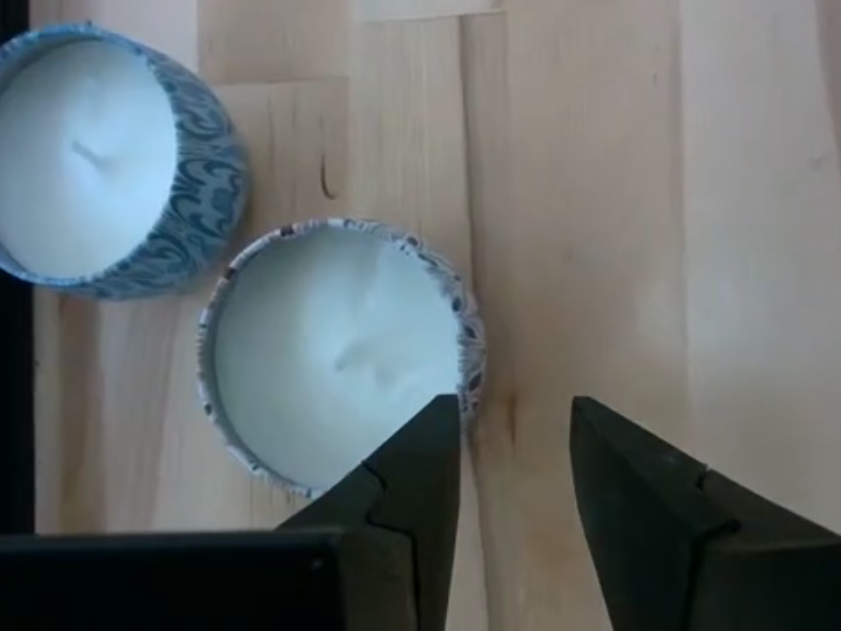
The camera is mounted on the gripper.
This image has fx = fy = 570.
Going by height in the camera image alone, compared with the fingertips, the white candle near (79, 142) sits higher.
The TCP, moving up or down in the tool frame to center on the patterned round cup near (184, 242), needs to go 1.1 in up.
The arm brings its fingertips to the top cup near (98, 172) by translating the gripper 3.3 in to the left, 1.8 in up and 0.7 in forward.
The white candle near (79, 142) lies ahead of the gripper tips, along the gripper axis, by 0.8 in.
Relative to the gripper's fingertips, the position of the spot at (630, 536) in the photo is lower.
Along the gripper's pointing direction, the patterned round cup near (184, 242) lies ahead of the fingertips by 1.0 in.
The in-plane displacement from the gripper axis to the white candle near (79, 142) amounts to 3.4 in to the left and 2.0 in up.
